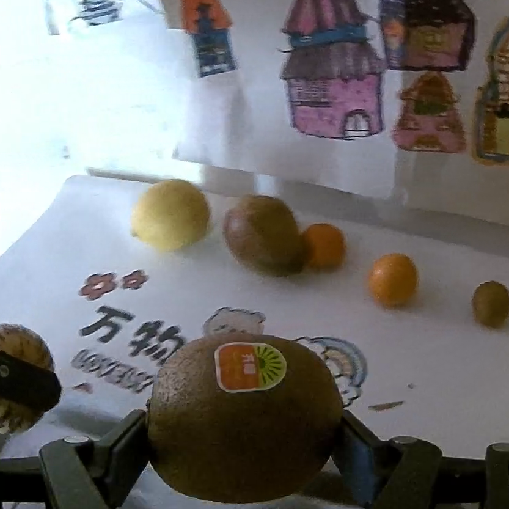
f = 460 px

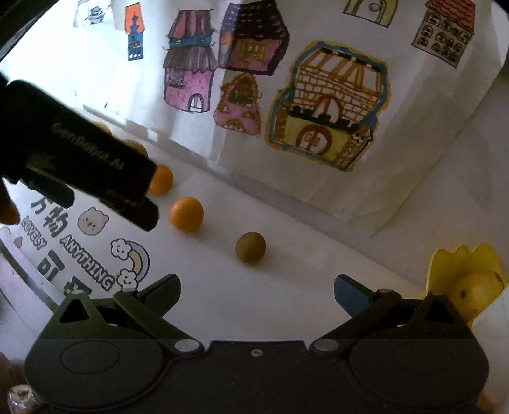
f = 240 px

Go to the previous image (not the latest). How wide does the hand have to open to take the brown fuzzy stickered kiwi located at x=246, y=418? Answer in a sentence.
My estimate is 0.05 m.
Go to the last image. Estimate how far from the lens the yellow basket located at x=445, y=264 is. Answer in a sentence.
Its depth is about 0.13 m.
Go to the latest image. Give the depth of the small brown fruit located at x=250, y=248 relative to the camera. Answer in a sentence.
The small brown fruit located at x=250, y=248 sits about 0.21 m away.
